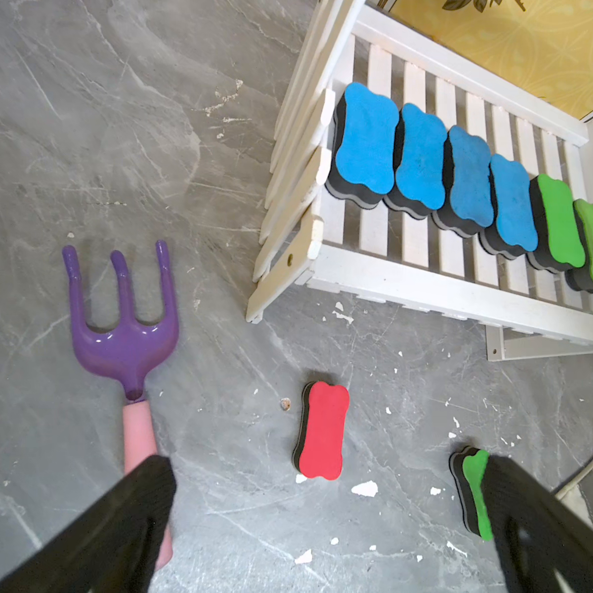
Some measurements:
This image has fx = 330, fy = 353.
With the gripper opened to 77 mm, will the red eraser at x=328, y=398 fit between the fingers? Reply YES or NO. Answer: YES
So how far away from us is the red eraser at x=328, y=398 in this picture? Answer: 0.287 m
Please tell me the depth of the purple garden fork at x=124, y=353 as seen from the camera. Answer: 0.251 m
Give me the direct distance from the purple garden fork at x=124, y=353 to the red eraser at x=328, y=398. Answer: 0.166 m
